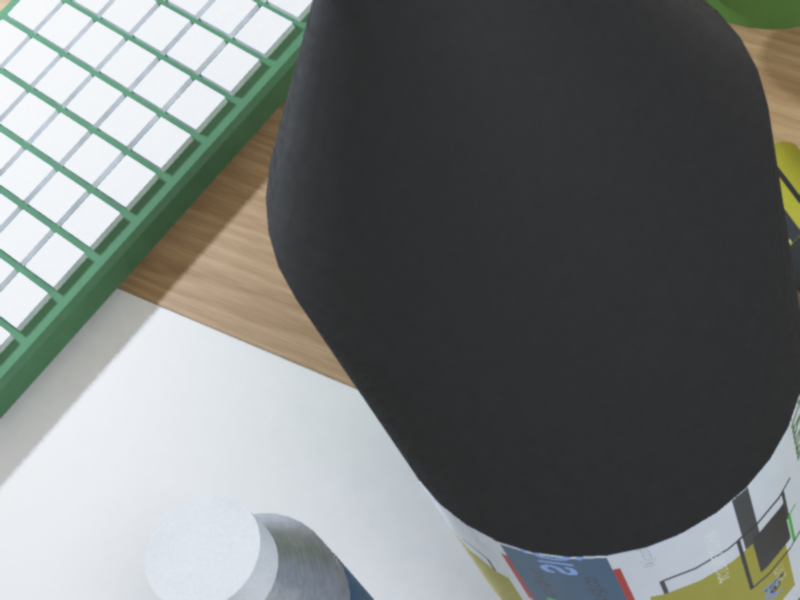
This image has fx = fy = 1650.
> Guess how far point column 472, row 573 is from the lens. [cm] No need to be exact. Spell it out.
fifty centimetres
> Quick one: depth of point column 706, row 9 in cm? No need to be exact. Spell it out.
twenty-eight centimetres
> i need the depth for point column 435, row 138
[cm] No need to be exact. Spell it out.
twenty-four centimetres
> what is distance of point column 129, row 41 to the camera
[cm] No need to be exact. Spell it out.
sixty-two centimetres
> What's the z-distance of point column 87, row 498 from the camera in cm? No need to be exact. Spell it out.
fifty-five centimetres
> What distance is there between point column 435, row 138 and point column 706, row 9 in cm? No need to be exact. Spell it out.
seven centimetres
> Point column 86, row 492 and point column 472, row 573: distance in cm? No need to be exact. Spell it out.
fourteen centimetres
